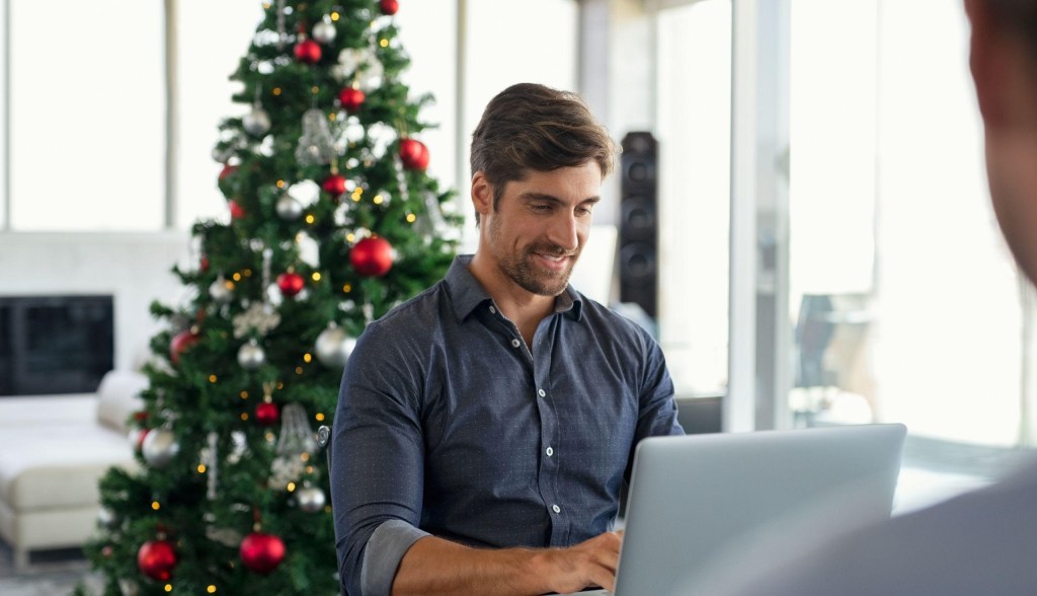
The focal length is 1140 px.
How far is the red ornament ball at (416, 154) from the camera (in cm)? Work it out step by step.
Endpoints: (414, 139), (414, 171)
Physical span ≈ 8.0 cm
Span in pixels = 171 − 139 = 32 px
Depth = focal length × physical span / span in pixels = 1140 × 8.0 / 32 = 285.0 cm
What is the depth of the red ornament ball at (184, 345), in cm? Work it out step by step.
Endpoints: (196, 333), (170, 359)
Physical span ≈ 9.4 cm
Span in pixels = √((196 − 170)² + (359 − 333)²) = 37 px
Depth = focal length × physical span / span in pixels = 1140 × 9.4 / 37 = 289.6 cm
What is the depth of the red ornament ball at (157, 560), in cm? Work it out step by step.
Endpoints: (157, 539), (157, 580)
Physical span ≈ 9.9 cm
Span in pixels = 580 − 539 = 41 px
Depth = focal length × physical span / span in pixels = 1140 × 9.9 / 41 = 275.3 cm
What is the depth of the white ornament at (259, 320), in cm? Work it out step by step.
Endpoints: (234, 336), (274, 308)
Physical span ≈ 11.7 cm
Span in pixels = √((274 − 234)² + (336 − 308)²) = 49 px
Depth = focal length × physical span / span in pixels = 1140 × 11.7 / 49 = 272.2 cm
